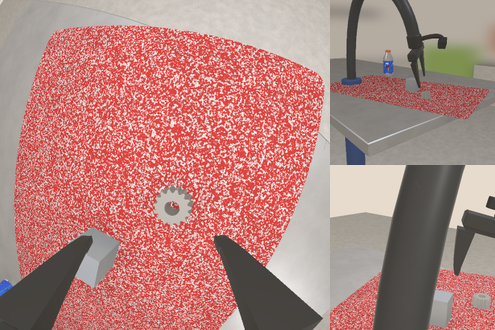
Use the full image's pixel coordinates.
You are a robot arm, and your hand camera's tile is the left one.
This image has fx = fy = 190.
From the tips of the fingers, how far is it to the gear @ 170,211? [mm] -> About 45 millimetres.
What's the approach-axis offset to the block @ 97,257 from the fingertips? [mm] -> About 21 millimetres.
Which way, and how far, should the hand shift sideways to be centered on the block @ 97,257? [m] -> 0.05 metres left.
